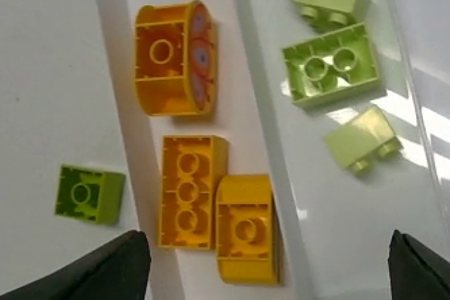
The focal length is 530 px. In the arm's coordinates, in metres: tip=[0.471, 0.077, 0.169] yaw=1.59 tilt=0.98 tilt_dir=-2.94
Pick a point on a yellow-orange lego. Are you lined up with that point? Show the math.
Yellow-orange lego: at (175, 35)
Spot straight below the gripper: (350, 235)
Error right in the image ≈ -0.088 m
Error up in the image ≈ 0.108 m
Image right, in the arm's axes = (cos(yaw), sin(yaw)) = (cos(1.59), sin(1.59)) = (-0.019, 1.000)
Image up, in the arm's axes = (-sin(yaw), cos(yaw)) = (-1.000, -0.019)
Move = error right * image right + error up * image up = -0.088 * (-0.019, 1.000) + 0.108 * (-1.000, -0.019) = (-0.106, -0.090) m
Target = tip + move = (0.471, 0.077) + (-0.106, -0.090) = (0.365, -0.013) m
Distance to move = sqrt((-0.106)^2 + (-0.090)^2) = 0.139 m
Lined up (within 0.02 m)? 0.139 >= 0.02, so no
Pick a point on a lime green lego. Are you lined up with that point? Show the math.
Lime green lego: at (91, 192)
Spot straight below the gripper: (350, 235)
Error right in the image ≈ -0.155 m
Error up in the image ≈ 0.025 m
Image right, in the arm's axes = (cos(yaw), sin(yaw)) = (cos(1.59), sin(1.59)) = (-0.019, 1.000)
Image up, in the arm's axes = (-sin(yaw), cos(yaw)) = (-1.000, -0.019)
Move = error right * image right + error up * image up = -0.155 * (-0.019, 1.000) + 0.025 * (-1.000, -0.019) = (-0.022, -0.155) m
Target = tip + move = (0.471, 0.077) + (-0.022, -0.155) = (0.449, -0.078) m
Distance to move = sqrt((-0.022)^2 + (-0.155)^2) = 0.157 m
Lined up (within 0.02 m)? 0.157 >= 0.02, so no
